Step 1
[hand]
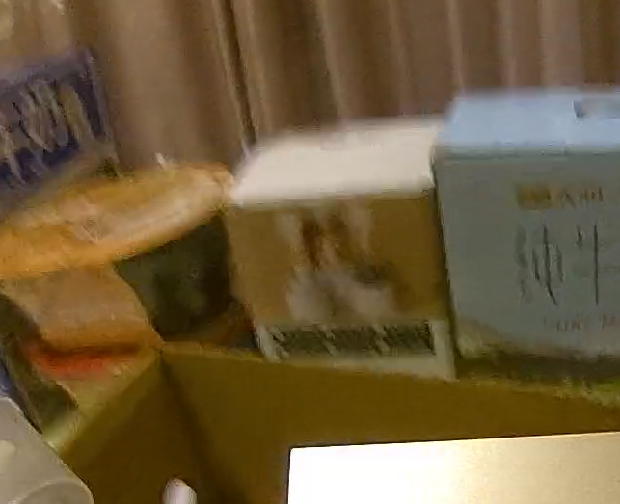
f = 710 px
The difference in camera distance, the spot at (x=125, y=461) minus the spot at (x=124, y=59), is -1184 millimeters.
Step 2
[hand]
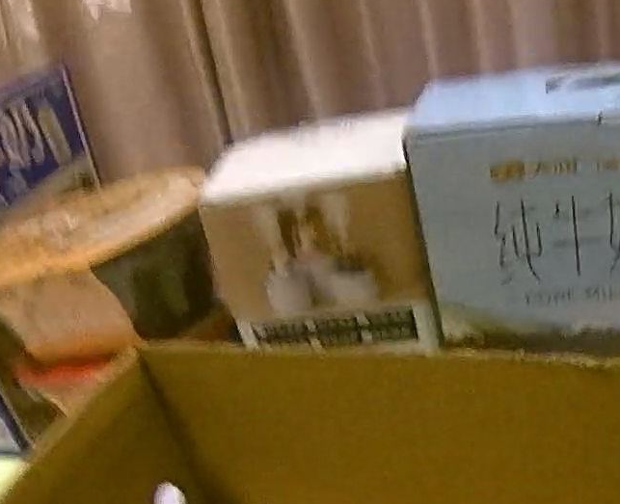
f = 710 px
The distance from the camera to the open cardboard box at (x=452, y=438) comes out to 327 millimeters.
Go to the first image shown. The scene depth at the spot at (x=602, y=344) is 401 millimeters.
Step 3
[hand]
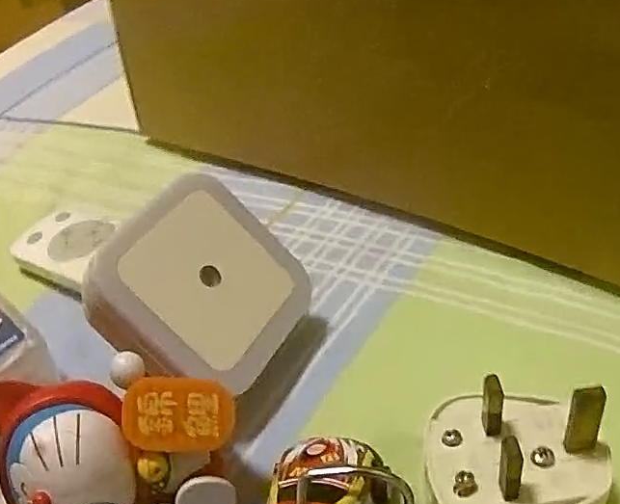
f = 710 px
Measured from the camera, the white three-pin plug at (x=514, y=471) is 163 millimeters away.
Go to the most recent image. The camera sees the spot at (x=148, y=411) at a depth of 184 millimeters.
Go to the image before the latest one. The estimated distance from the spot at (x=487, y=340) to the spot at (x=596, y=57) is 1037 millimeters.
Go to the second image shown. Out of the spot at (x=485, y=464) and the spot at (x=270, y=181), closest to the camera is the spot at (x=485, y=464).
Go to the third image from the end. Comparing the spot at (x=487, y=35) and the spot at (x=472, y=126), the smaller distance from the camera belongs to the spot at (x=472, y=126).
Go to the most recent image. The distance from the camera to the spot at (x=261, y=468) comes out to 211 millimeters.
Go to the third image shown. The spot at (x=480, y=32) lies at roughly 234 millimeters from the camera.
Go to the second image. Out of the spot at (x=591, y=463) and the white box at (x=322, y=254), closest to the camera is the spot at (x=591, y=463).
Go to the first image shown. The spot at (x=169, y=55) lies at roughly 1520 millimeters from the camera.
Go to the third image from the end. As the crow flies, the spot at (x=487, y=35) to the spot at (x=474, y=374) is 1003 millimeters.
